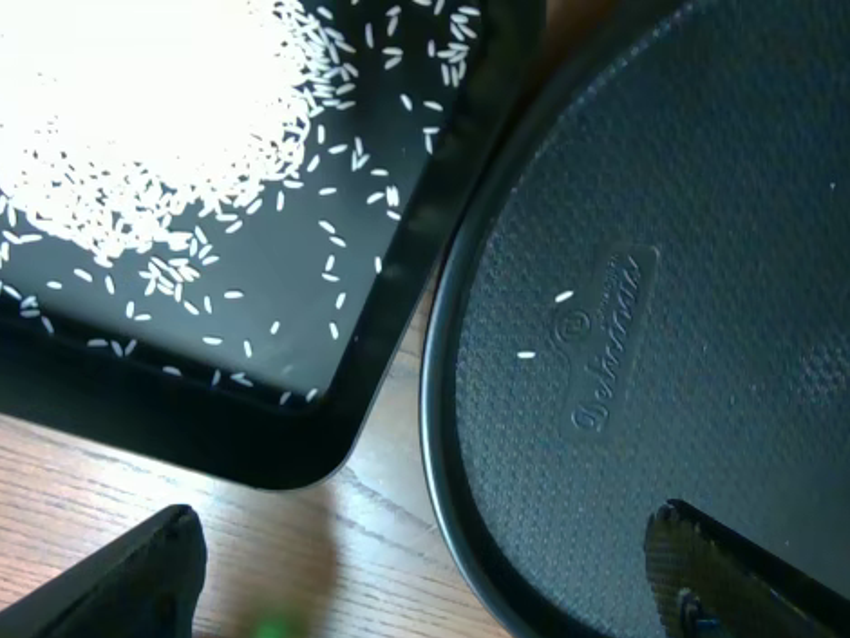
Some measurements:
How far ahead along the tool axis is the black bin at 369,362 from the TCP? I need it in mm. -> 114
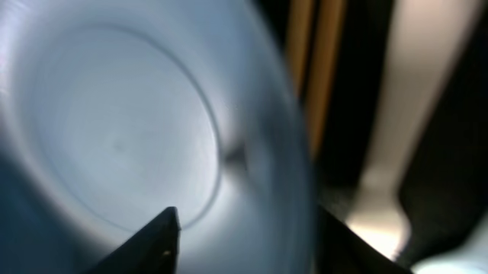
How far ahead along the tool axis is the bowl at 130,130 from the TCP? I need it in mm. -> 43
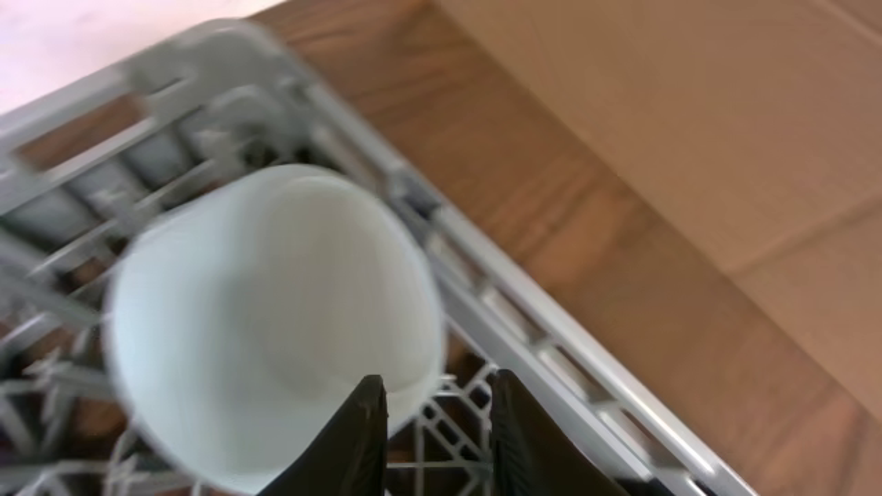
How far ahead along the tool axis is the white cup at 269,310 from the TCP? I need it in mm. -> 56
